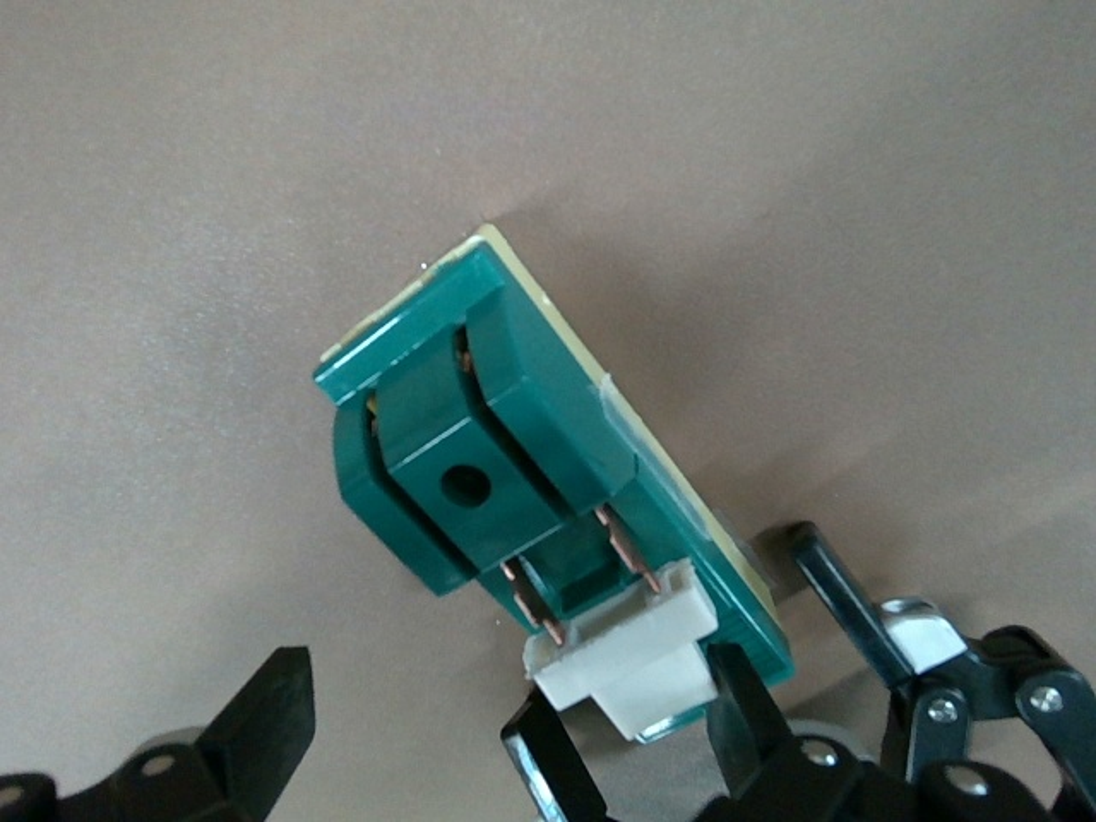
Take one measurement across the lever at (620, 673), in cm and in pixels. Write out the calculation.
Physical size ≈ 3.8 cm
Edge pixels: (556, 709), (718, 621)
Size in the image = sqrt((718 - 556)^2 + (709 - 621)^2) = 184 px
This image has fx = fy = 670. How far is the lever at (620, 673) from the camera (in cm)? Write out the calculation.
Depth = focal length * physical size / size in the image = 670 * 3.8 / 184 = 13.8 cm
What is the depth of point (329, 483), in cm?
16.4
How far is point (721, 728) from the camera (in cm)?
13.4
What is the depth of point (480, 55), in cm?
12.6
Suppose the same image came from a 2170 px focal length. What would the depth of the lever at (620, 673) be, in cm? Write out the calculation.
Depth = focal length * physical size / size in the image = 2170 * 3.8 / 184 = 44.8 cm
